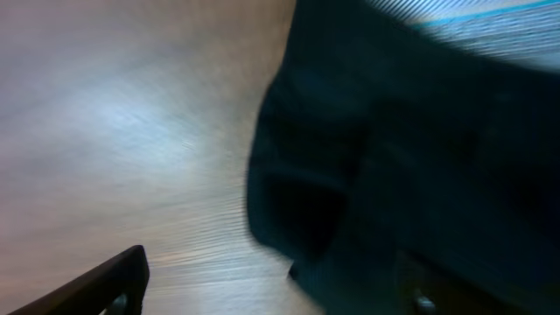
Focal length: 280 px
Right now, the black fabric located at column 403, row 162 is 11.3 cm from the gripper tips.
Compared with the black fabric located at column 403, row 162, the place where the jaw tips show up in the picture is lower.
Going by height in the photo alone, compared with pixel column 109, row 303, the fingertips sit higher.
